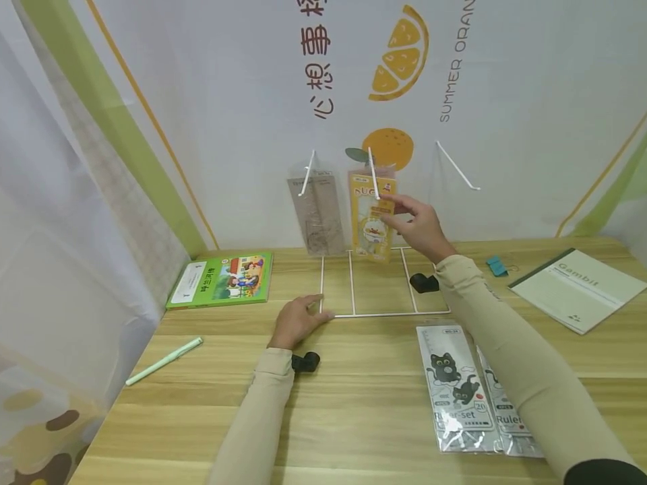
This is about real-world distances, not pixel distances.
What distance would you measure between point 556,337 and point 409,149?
447mm

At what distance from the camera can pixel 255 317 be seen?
64.2 centimetres

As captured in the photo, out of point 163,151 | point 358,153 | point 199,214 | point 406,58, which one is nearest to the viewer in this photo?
point 406,58

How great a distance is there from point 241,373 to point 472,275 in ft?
1.406

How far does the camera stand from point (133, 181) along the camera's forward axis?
57.5cm

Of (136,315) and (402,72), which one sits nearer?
(402,72)

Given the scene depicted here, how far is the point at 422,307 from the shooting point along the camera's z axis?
61.9cm

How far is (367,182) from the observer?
548mm

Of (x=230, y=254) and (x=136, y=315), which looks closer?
(x=136, y=315)

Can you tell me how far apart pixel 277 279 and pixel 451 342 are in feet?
1.278

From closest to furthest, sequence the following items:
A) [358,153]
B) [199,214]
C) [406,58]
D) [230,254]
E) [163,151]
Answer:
1. [406,58]
2. [163,151]
3. [358,153]
4. [199,214]
5. [230,254]

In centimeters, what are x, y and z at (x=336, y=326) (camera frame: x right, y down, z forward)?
(2.6, 17.9, 60.3)

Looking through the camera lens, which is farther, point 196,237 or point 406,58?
point 196,237

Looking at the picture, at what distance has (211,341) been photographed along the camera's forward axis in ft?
1.998

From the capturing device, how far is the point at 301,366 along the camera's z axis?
515mm

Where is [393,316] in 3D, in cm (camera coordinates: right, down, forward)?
(13.5, 16.1, 61.0)

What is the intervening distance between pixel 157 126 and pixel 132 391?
19.53 inches

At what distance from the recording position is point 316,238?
0.652 m

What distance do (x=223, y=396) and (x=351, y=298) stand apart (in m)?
0.302

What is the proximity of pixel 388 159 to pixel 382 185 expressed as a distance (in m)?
0.109

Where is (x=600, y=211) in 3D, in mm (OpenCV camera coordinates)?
(577, -71, 649)

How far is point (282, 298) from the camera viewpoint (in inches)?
26.43

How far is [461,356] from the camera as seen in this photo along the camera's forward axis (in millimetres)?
522
